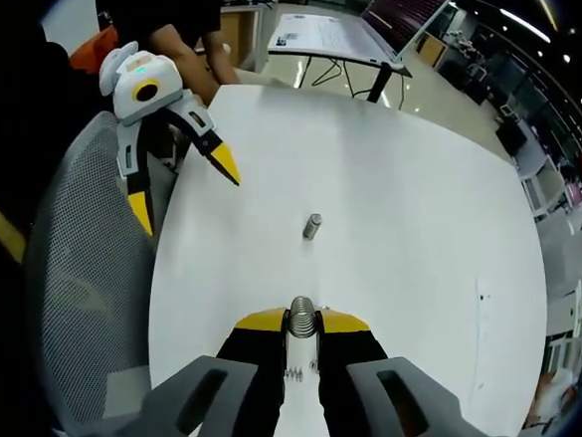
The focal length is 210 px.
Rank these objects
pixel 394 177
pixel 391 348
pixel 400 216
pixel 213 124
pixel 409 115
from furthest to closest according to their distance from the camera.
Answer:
1. pixel 409 115
2. pixel 394 177
3. pixel 400 216
4. pixel 391 348
5. pixel 213 124

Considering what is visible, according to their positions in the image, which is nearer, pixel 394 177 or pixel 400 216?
pixel 400 216

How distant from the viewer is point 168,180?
298mm

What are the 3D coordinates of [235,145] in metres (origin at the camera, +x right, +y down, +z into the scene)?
(-0.099, -0.128, 0.347)

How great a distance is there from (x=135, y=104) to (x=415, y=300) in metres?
0.43

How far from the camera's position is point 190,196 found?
0.982 feet

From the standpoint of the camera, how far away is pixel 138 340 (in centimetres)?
21.1

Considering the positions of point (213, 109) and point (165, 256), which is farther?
point (213, 109)

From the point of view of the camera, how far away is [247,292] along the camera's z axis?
25.3cm

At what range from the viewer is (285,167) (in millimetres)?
338

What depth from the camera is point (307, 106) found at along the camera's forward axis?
0.42m

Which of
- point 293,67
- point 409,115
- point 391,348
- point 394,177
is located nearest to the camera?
point 391,348

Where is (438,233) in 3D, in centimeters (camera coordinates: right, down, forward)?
(27.1, 2.8, 32.0)

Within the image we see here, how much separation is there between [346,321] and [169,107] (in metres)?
0.26

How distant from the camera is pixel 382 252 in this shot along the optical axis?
0.29m

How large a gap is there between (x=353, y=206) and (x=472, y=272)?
0.958 feet

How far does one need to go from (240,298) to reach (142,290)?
16.0cm

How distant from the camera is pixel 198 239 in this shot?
274 mm

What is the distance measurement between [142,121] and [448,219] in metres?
0.52

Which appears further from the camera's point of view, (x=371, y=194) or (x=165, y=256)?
(x=371, y=194)

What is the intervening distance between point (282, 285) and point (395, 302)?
0.17 meters

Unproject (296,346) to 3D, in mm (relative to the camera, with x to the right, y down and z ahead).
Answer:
(6, 161, 230)

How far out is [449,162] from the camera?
410mm
